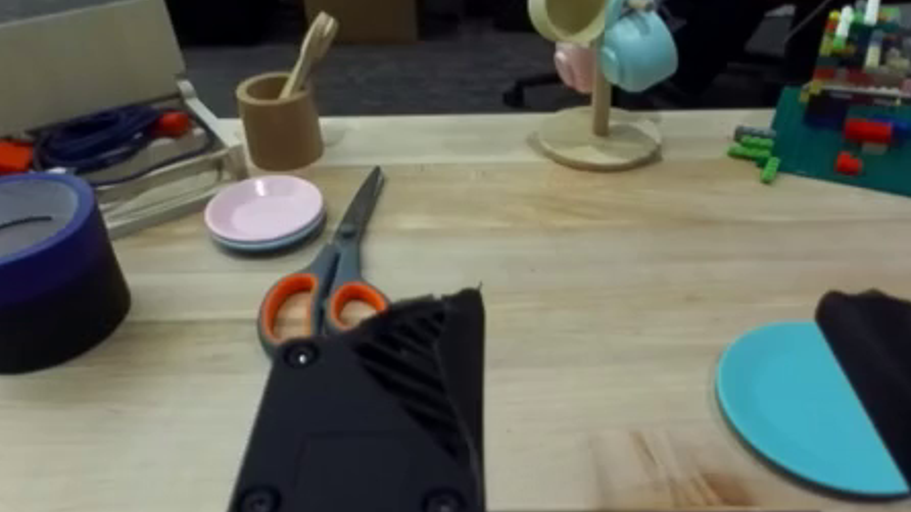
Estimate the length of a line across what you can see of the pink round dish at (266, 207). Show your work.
True size ≈ 7.9 cm
Edge pixels: (204, 218), (321, 199)
Size in pixels = sqrt((321 - 204)^2 + (218 - 199)^2) = 119 px
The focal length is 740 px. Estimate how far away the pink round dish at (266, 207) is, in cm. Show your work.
Distance = focal length * true size / size in pixels = 740 * 7.9 / 119 = 49.1 cm
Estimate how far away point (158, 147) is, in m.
0.540
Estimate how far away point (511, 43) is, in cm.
322.1
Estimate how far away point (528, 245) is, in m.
0.503
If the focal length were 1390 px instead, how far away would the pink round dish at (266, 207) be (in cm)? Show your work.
Distance = focal length * true size / size in pixels = 1390 * 7.9 / 119 = 92.3 cm
